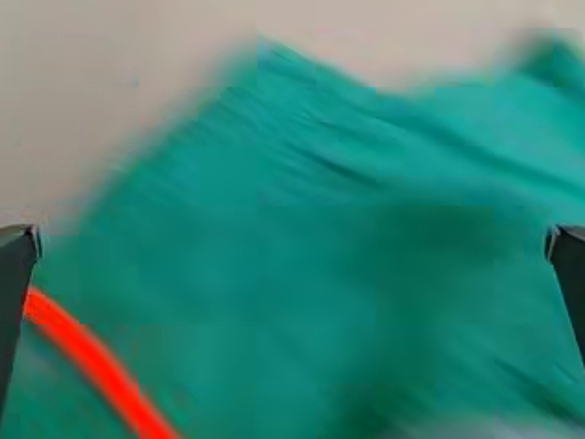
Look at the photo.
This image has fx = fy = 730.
Is the gap between the camera and the spot at pixel (306, 91) smaller than 15 centimetres?
No.
Which is the far one, the spot at pixel (156, 176) or the spot at pixel (580, 236)?
The spot at pixel (156, 176).
Estimate how far from the lens the spot at pixel (252, 50) is. [centimeters]
21.4 centimetres.
Where along the depth axis is the spot at pixel (239, 54), counting from the camera? [centimeters]
21.3 centimetres.
Which of the spot at pixel (65, 204) or the spot at pixel (291, 93) is the shorter distance from the camera?
The spot at pixel (65, 204).
Can you measure the spot at pixel (65, 204) to the spot at pixel (156, 176)? [centimeters]
2.3 centimetres.
